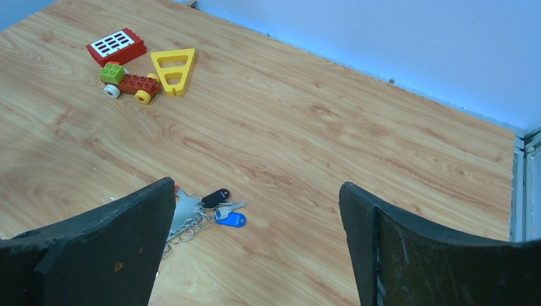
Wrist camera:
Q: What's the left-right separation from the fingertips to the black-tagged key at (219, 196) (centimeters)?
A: left 7.3
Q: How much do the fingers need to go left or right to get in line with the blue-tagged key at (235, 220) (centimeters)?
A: left 4.4
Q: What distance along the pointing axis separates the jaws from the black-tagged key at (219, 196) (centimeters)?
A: 14.4
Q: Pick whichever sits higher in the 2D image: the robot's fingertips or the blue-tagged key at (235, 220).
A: the robot's fingertips
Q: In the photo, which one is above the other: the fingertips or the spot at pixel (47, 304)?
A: the fingertips
